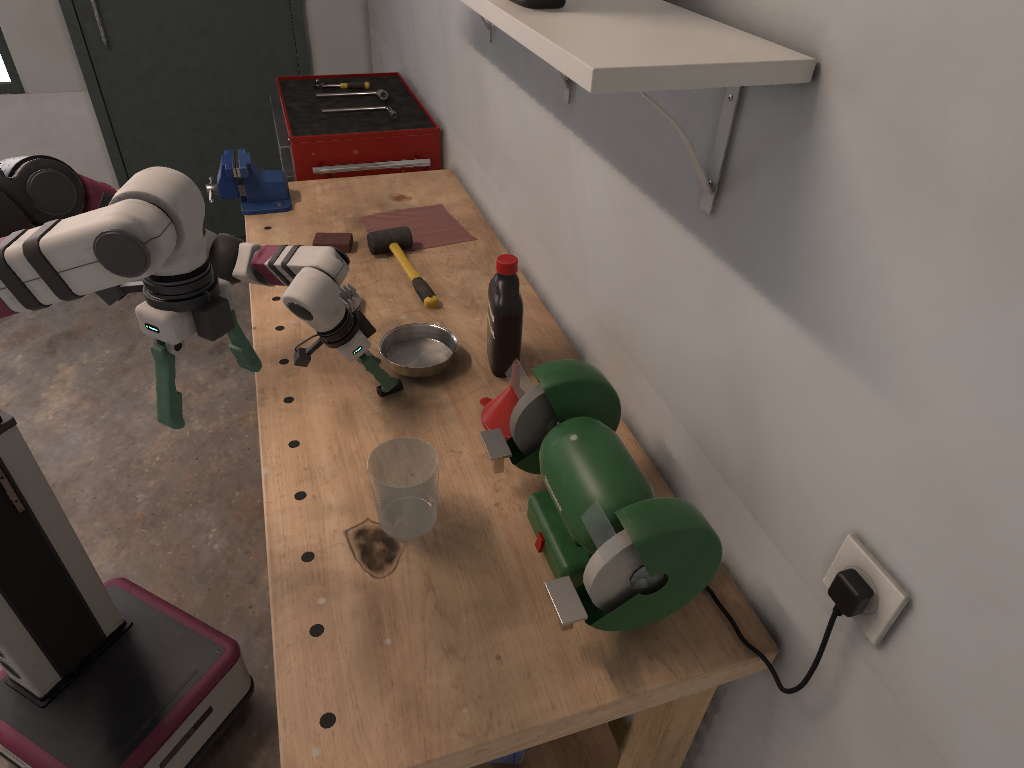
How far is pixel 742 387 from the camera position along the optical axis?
0.87 m

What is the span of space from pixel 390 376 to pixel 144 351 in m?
1.95

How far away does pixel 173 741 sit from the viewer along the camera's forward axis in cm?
140.8

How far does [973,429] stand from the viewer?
572 millimetres

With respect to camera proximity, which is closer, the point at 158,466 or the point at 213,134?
the point at 158,466

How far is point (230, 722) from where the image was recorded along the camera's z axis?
1.59 m

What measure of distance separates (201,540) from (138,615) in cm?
47.9

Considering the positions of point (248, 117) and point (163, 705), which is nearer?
point (163, 705)

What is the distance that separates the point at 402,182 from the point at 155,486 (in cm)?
126.3

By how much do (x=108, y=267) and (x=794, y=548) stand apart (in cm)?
78.6

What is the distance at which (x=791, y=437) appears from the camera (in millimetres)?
797

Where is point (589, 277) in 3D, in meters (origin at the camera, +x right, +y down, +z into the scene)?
(0.145, -0.199, 1.272)

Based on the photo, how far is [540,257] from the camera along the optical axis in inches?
59.27

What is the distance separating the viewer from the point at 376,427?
1179 mm

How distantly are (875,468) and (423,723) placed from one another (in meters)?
0.57

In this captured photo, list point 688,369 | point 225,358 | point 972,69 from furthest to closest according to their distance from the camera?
point 225,358 > point 688,369 > point 972,69

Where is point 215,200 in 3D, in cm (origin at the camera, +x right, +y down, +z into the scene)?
(-149.4, -92.5, 342.7)

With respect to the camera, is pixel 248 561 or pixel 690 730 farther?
pixel 248 561

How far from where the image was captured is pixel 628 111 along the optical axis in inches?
40.66

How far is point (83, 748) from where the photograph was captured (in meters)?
1.35

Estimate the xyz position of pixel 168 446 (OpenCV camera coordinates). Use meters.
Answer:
(-1.189, 0.216, 2.354)

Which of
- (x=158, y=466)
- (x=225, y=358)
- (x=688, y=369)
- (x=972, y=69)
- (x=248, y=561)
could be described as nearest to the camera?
(x=972, y=69)

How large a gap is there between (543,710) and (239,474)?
1.74m
